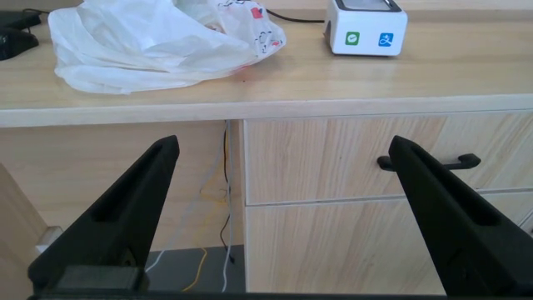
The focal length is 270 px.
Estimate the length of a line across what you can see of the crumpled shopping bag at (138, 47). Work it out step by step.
Real size ≈ 28.0 cm
Opposite edges: (53, 47), (282, 47)
Size in pixels = 282 - 53 = 229 px
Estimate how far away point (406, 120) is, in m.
0.320
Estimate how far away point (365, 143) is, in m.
0.337
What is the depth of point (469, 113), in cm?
32.2
